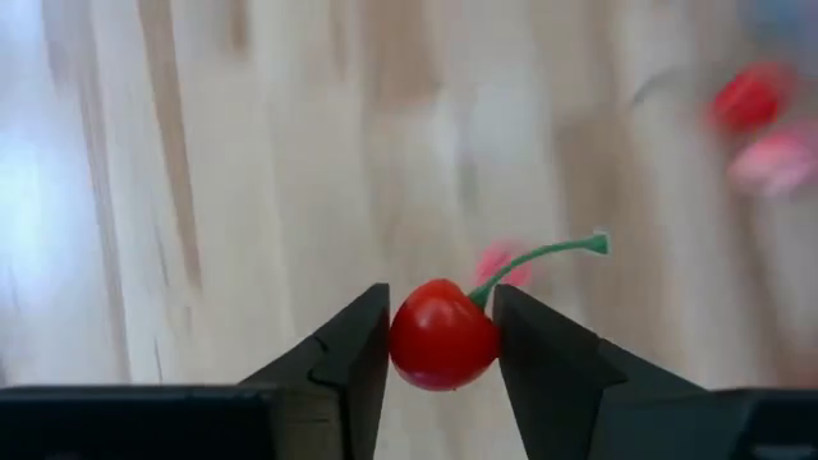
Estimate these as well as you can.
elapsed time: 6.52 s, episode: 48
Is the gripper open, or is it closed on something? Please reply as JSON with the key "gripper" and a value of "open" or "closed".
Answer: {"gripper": "closed"}
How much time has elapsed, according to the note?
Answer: 6.52 seconds
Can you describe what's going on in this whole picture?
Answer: Dark gripper fingers hold a shiny red cherry with a green stem, seen from above. Behind it is a pale, streaky wood-look surface that is out of focus. A few blurry red and pink objects lie on it, mostly toward the upper right.
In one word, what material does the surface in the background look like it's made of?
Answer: Wood
distance gripper fingertips→the red cherry at pixel (442, 335) (cm)? Roughly is fine.
Answer: 2 cm, roughly.
